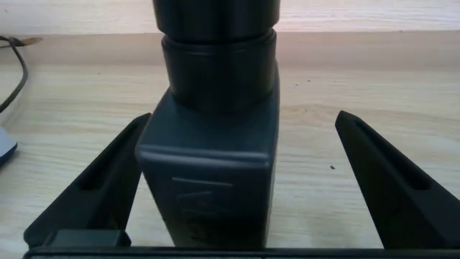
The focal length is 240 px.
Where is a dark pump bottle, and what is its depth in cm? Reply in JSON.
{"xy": [206, 148], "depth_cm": 5.4}
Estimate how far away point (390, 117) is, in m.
0.212
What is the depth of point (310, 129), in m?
0.206
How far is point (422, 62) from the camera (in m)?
0.282
